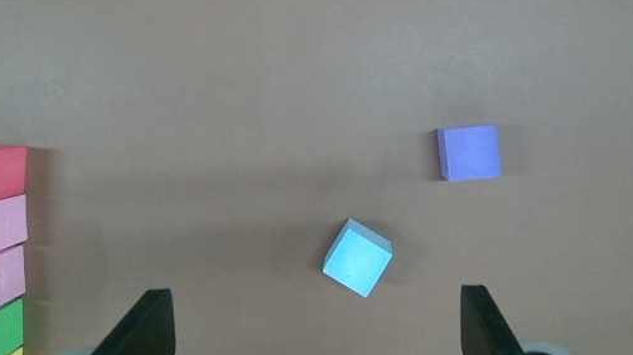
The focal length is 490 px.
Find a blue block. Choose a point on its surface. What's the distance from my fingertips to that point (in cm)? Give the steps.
Where the fingertips would meet: pixel (317, 295), depth ≈ 16.4 cm
Blue block: pixel (468, 147), depth ≈ 55.2 cm
Ahead = object depth - fingertip depth = 55.2 - 16.4 = 38.8 cm
Right of the fingertips ≈ 14.5 cm
Down from the fingertips ≈ -2.6 cm
Total distance = sqrt(ahead^2 + right^2 + down^2) = sqrt(38.8^2 + 14.5^2 + (-2.6)^2) = 41.5 cm
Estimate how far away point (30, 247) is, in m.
0.630
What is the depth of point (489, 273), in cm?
61.4
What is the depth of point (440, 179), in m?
0.614
